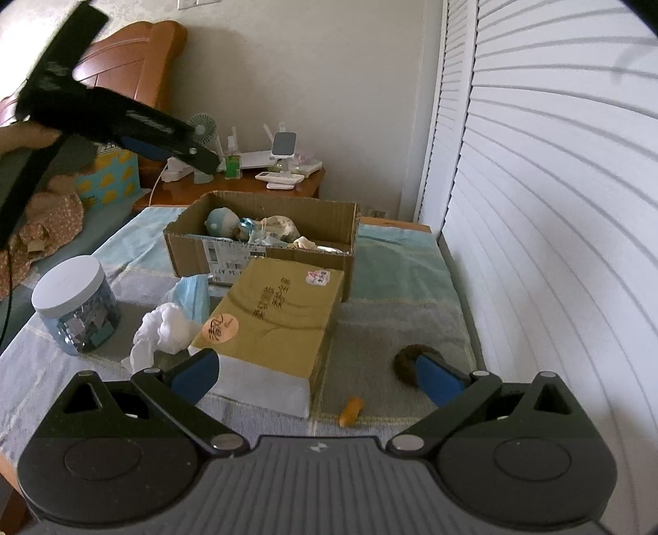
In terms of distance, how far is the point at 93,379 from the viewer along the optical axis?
0.220 ft

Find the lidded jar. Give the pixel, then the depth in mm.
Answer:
[76, 305], 235 mm

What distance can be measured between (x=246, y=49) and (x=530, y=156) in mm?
970

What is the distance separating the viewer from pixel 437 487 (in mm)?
43

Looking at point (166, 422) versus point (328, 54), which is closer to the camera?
point (166, 422)

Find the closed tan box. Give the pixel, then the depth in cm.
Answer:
[280, 317], 23.7 cm

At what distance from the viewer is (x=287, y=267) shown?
11.55 inches

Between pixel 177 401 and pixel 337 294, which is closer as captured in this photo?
pixel 177 401

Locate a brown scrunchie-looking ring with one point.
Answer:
(411, 358)

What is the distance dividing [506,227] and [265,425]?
0.302m

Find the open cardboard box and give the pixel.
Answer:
(269, 252)

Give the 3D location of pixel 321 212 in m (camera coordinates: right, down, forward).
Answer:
(0.003, -0.099, 0.420)

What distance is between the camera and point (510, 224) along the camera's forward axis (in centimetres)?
26.8

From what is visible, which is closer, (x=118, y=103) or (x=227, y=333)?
(x=118, y=103)

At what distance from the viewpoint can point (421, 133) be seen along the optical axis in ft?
2.801

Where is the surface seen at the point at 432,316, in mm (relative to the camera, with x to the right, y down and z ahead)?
(126, 37, 324)

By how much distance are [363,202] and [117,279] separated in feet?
2.836

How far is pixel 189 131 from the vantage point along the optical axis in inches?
7.01

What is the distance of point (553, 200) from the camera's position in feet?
0.617

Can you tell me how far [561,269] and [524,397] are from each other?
0.557ft

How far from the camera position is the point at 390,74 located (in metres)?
0.778
